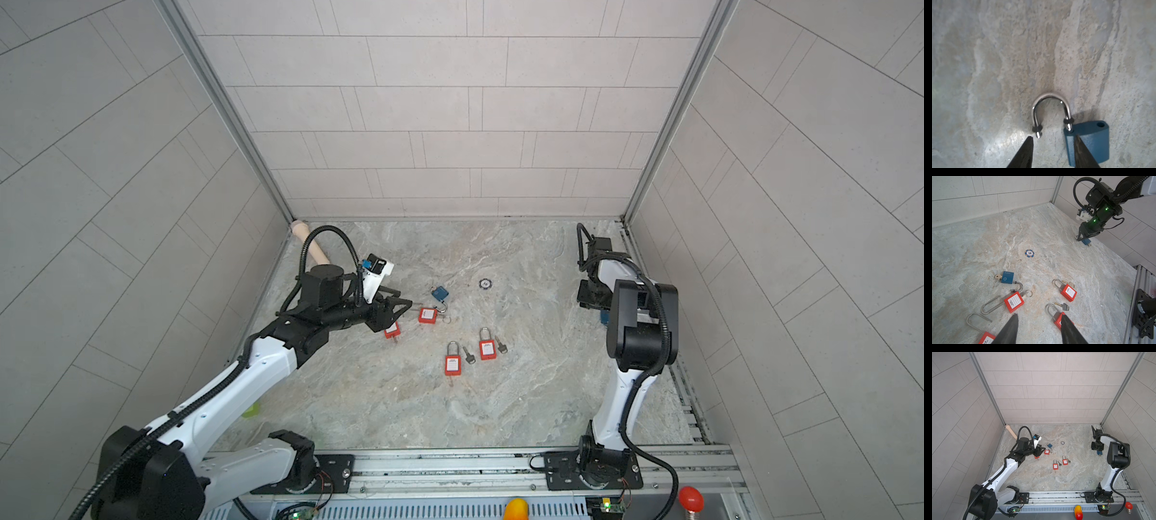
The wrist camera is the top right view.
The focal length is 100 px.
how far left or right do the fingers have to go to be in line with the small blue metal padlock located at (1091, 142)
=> right: 1.6 in
